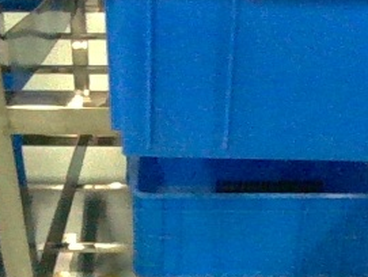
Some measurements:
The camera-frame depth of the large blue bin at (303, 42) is 437 mm.
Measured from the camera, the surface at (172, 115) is 467 mm away.
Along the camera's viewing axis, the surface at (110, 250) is 1121 mm out.
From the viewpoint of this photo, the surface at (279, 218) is 921 mm away.
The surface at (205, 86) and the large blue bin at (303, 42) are 86 mm apart.
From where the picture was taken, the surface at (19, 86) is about 731 mm away.
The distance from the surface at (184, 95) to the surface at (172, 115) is 21 mm.
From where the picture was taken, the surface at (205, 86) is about 453 mm away.
